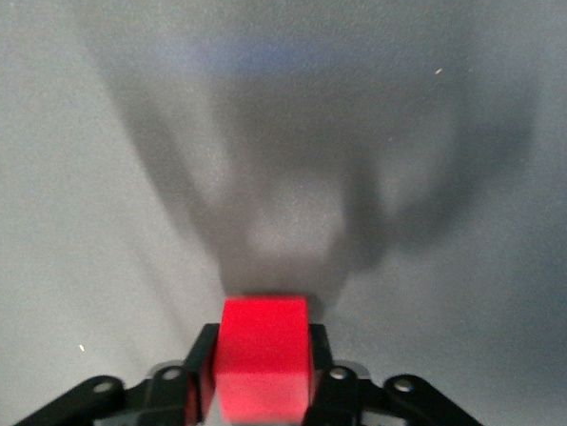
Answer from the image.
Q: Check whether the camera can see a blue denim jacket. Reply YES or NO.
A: NO
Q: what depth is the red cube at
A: It's roughly 13.2 cm from the lens.
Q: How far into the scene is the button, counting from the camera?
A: I can't answer that: there isn't a button in the photo.
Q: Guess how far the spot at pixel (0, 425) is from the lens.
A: The camera is 23.1 cm from the spot at pixel (0, 425).
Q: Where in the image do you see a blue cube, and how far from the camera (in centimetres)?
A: There isn't a blue cube in this view.
